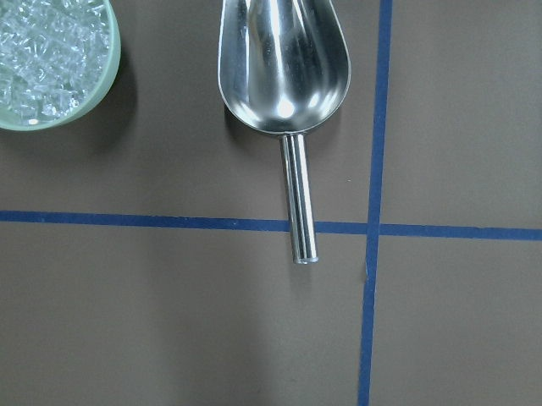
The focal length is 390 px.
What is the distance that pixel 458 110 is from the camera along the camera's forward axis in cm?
32.2

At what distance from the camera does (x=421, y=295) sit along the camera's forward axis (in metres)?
0.34

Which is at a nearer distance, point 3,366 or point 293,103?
point 293,103

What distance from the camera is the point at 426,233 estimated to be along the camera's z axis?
13.03 inches

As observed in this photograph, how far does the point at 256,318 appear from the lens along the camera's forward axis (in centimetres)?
34.3

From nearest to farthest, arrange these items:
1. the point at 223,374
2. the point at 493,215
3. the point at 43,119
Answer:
the point at 43,119
the point at 493,215
the point at 223,374

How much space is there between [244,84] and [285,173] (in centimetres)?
7.6

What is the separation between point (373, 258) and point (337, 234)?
0.122ft

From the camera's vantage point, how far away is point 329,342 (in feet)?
1.12

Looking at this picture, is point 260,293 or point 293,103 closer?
point 293,103

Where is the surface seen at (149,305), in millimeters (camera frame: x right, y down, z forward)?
(-108, 92, 346)

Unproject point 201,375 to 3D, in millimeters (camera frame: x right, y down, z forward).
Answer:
(-63, 156, 349)

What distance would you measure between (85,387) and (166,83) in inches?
11.11

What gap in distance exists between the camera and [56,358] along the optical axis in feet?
1.16

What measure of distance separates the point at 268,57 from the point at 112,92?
0.451 ft

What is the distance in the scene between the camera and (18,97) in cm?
29.6

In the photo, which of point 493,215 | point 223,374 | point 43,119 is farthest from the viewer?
point 223,374

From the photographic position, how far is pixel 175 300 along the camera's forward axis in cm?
34.5

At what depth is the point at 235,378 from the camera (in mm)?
348

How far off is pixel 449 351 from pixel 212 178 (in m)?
0.25

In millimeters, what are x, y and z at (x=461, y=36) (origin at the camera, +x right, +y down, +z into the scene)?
(154, -134, 317)

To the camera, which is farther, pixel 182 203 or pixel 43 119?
pixel 182 203

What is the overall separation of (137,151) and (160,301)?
0.13 m
